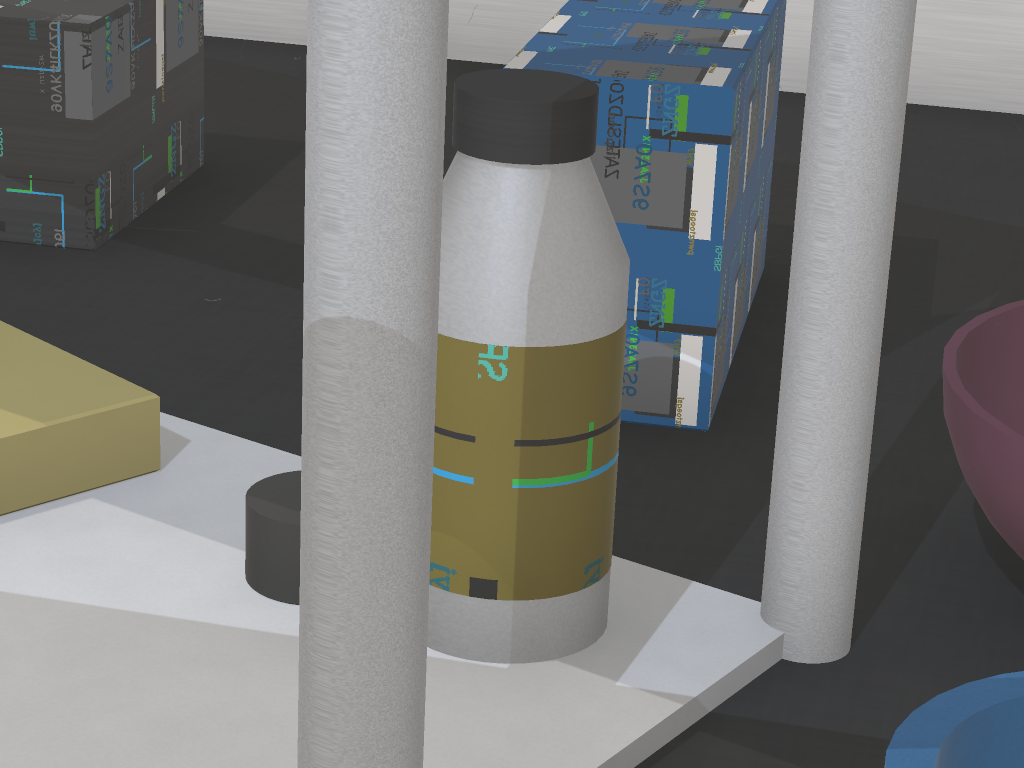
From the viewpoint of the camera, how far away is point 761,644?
519 mm

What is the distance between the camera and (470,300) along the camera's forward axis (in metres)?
0.48

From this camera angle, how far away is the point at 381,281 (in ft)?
1.16

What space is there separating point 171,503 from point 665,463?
13.7cm

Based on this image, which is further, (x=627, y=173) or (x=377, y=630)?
(x=627, y=173)

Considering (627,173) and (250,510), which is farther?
(627,173)

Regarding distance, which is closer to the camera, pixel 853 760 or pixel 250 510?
pixel 853 760

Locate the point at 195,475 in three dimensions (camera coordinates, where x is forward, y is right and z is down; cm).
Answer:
(59.5, -8.0, 2.3)

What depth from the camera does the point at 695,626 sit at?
1.725 feet

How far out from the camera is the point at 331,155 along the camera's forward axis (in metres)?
0.35

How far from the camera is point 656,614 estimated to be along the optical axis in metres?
0.53

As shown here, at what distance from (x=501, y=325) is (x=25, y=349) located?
0.19 meters

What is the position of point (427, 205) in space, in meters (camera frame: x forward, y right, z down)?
(0.353, -0.013, -0.027)

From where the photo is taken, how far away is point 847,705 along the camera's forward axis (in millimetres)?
507

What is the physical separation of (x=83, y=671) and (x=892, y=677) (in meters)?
0.18

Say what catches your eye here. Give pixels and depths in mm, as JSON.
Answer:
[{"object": "bottle", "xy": [525, 374], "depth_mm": 482}]

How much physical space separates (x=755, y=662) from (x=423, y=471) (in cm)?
16.8

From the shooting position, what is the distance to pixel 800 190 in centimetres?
49.6
